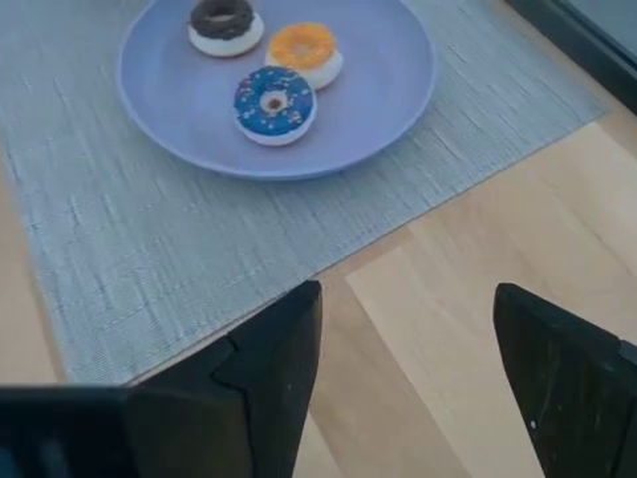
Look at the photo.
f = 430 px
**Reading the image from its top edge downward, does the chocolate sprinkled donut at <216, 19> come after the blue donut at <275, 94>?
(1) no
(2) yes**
(1)

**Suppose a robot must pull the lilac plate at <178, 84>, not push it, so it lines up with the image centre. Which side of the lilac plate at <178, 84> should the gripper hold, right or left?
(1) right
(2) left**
(1)

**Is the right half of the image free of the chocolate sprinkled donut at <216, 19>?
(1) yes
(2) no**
(1)

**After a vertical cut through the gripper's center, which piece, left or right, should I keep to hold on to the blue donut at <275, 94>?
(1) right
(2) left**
(2)

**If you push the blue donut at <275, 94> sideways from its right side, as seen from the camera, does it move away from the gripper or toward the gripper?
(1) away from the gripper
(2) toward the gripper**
(1)

